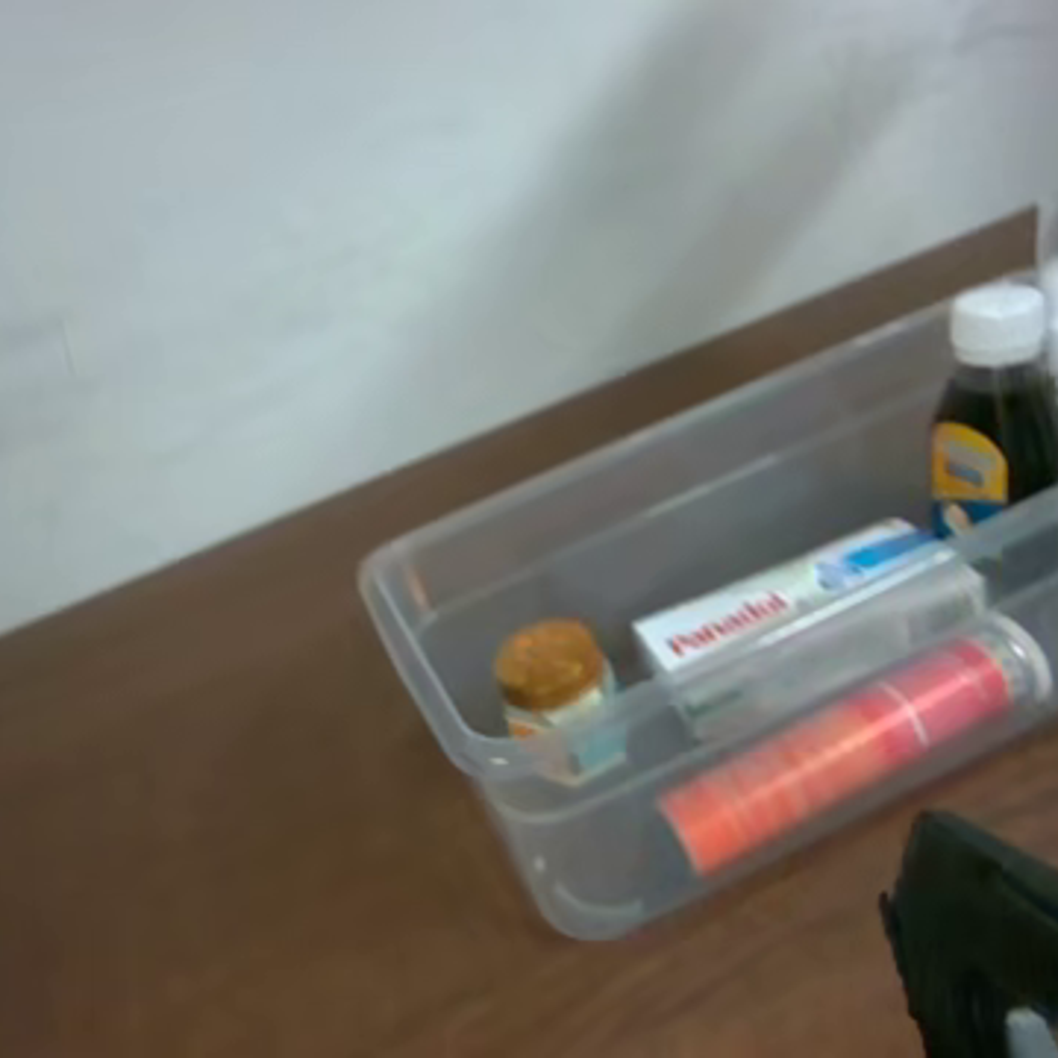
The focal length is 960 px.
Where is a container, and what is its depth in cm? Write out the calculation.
Pixel: (786, 465)
Edges: (814, 359), (996, 744)
Span in the image = √((996 − 814)² + (744 − 359)²) = 426 px
Real span ≈ 16.0 cm
Depth = focal length × real span ÷ span in the image = 960 × 16.0 ÷ 426 = 36.1 cm
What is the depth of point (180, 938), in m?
0.36
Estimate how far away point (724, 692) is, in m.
0.27
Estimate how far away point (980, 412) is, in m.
0.36
